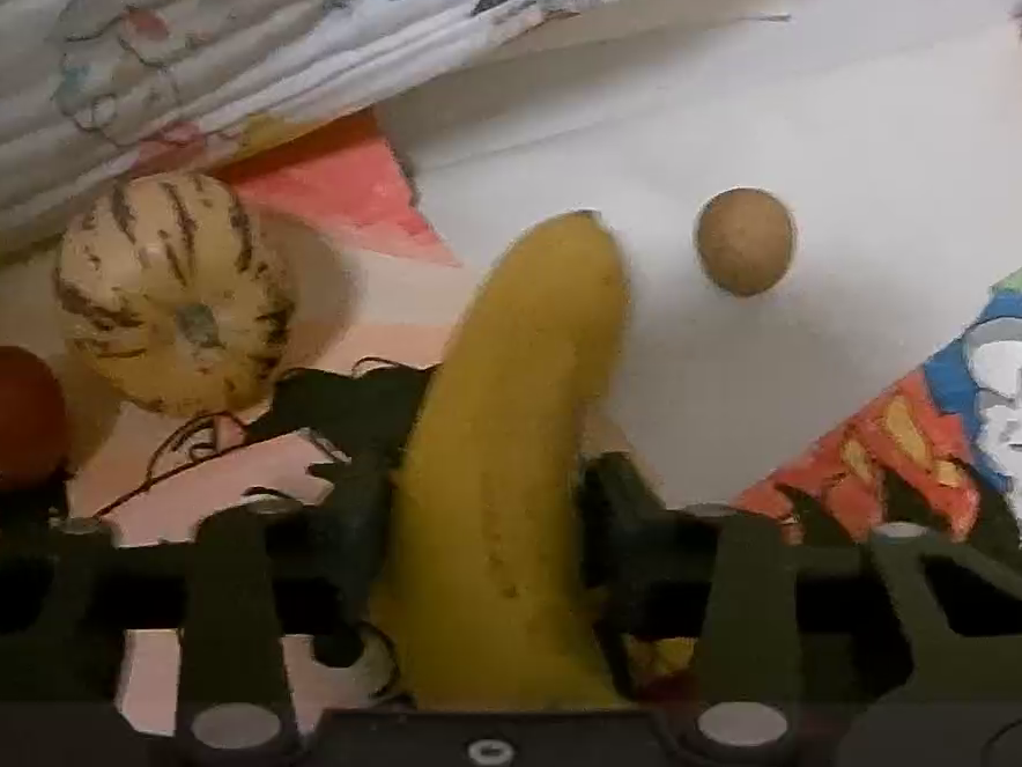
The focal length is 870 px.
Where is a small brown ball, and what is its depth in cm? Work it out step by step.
Pixel: (747, 230)
Opposite edges: (745, 189), (745, 296)
Span in pixels = 296 − 189 = 107 px
Actual span ≈ 2.7 cm
Depth = focal length × actual span ÷ span in pixels = 870 × 2.7 ÷ 107 = 22.0 cm
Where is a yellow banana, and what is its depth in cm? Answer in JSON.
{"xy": [478, 596], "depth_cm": 11.1}
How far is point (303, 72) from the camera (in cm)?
19.4
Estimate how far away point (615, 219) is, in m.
0.237
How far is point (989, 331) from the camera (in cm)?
20.6
